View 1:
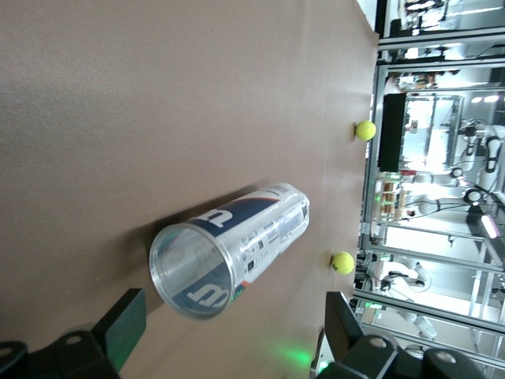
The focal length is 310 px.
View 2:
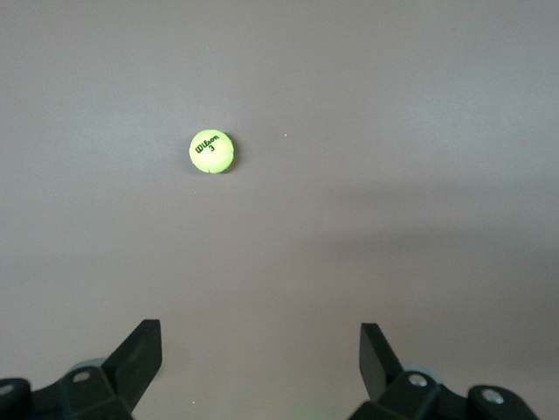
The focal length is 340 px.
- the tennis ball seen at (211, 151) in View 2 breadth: 7.1 centimeters
